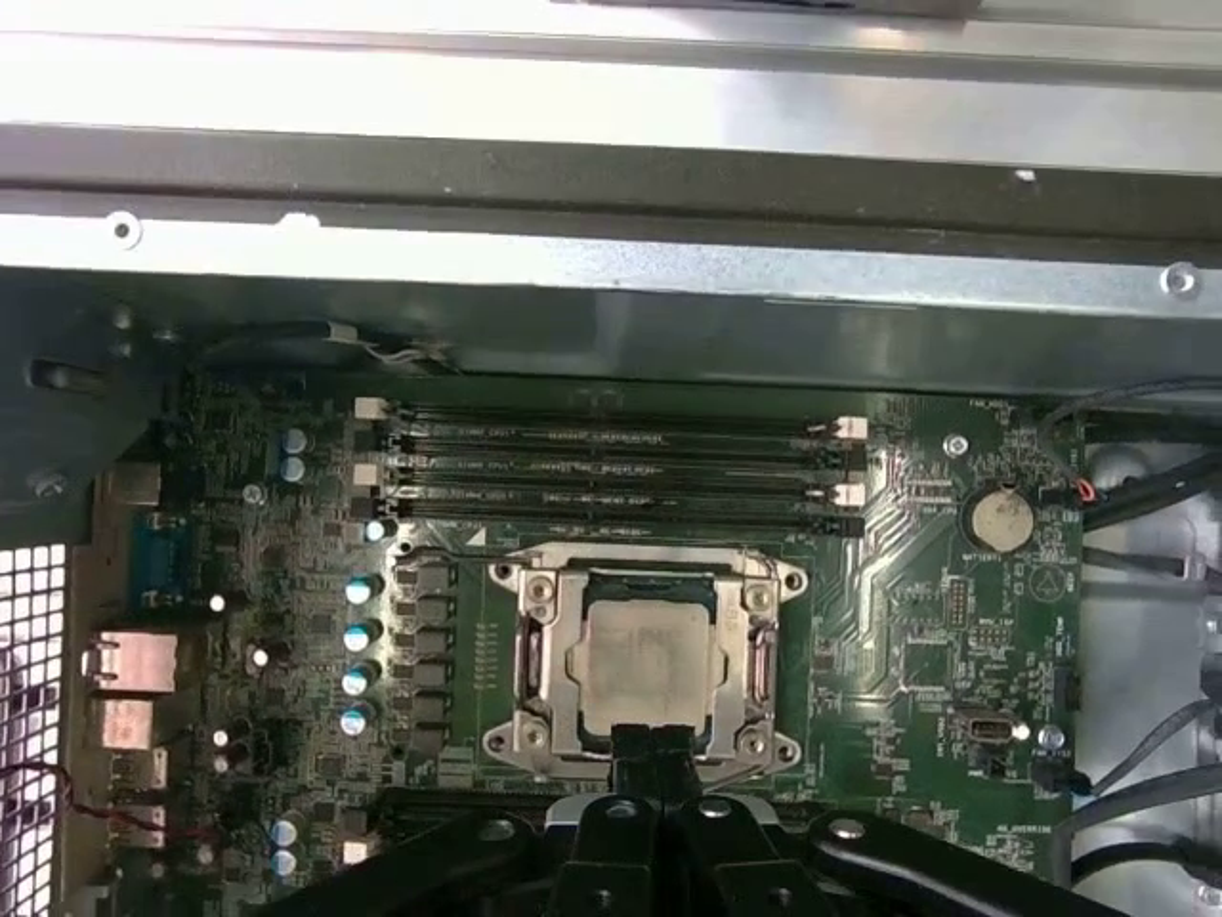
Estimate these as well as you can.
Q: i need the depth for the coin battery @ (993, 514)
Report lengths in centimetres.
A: The coin battery @ (993, 514) sits about 24.1 cm away.
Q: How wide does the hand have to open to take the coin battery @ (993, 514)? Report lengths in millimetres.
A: I'd say 22 mm.
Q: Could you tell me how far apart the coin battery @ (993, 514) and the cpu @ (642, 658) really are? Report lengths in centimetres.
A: approx 12.1 cm
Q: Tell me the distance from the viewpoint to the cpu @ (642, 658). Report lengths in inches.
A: Looks like 9.3 in.
